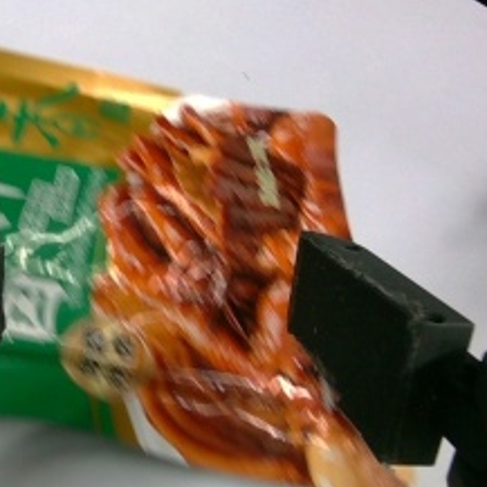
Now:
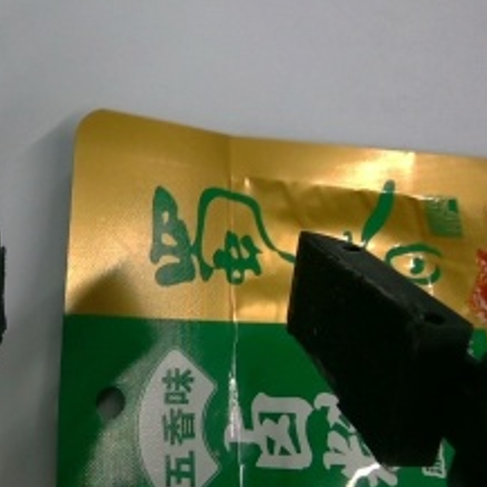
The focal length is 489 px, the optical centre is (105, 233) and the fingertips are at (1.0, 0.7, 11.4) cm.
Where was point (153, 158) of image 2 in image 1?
out of view
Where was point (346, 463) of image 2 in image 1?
out of view
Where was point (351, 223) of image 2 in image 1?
[33, 97]
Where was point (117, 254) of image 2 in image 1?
out of view
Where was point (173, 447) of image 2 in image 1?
out of view
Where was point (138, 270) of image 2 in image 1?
out of view
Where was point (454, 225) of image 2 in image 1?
[121, 116]
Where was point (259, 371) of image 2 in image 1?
out of view
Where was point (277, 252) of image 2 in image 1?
out of view
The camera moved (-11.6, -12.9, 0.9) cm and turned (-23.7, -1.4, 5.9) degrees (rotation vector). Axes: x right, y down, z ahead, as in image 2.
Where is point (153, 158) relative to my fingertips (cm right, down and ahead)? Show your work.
Match in image 1: out of view, so can't triangulate
Depth ~ 14.7 cm
Right of the camera = (x - centre x) * depth / focal length = (153 - 105) * 14.7 / 489 = 1.4 cm
Down from the camera = (y - centre y) * depth / focal length = (158 - 233) * 14.7 / 489 = -2.3 cm
From the fingertips = (right, down, depth) - fingertips = (1.4, -2.3, 14.7) - (1.0, 0.7, 11.4) = (0.4, -3.0, 3.3) cm
Between the fingers? no
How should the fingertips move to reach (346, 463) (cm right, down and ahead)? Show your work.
Match in image 1: out of view, so can't triangulate
Depth ~ 13.7 cm
Right of the camera = (x - centre x) * depth / focal length = (346 - 105) * 13.7 / 489 = 6.8 cm
Down from the camera = (y - centre y) * depth / focal length = (463 - 233) * 13.7 / 489 = 6.4 cm
From the fingertips = (right, down, depth) - fingertips = (6.8, 6.4, 13.7) - (1.0, 0.7, 11.4) = (5.8, 5.7, 2.3) cm
Between the fingers? no
